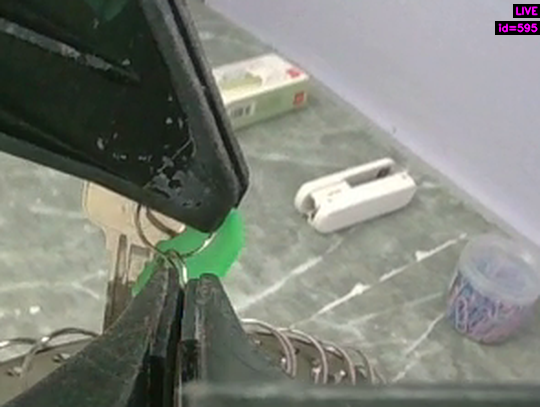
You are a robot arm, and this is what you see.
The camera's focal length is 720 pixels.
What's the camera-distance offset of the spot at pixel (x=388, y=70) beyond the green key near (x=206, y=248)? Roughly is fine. approx. 56 cm
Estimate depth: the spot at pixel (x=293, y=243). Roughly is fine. approx. 57 cm
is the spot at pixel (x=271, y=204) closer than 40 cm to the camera no
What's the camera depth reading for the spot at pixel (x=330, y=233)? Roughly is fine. approx. 59 cm
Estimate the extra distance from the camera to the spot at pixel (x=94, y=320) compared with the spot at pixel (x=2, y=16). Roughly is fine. approx. 35 cm
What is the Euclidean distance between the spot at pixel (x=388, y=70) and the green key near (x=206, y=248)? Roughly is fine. approx. 59 cm
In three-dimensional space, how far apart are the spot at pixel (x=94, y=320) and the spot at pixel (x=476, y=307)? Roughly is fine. approx. 27 cm
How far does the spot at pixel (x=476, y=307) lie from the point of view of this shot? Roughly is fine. approx. 52 cm
